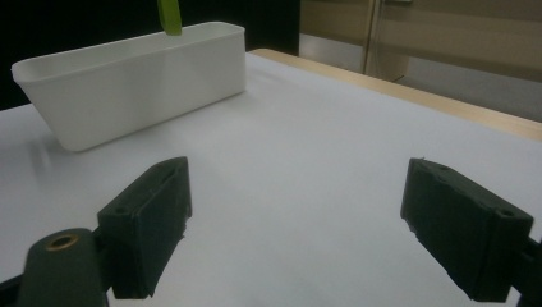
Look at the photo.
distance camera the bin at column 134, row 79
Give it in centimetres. Somewhere near 33.4 cm.
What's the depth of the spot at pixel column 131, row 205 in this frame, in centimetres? About 6.4 cm from the camera.
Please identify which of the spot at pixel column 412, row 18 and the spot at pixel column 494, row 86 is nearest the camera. That would be the spot at pixel column 412, row 18.
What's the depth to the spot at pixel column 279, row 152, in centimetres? 31.9 cm, roughly.
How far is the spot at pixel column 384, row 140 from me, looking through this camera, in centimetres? That's 32.8 cm.
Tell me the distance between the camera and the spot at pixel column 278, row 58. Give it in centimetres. Around 65.2 cm.
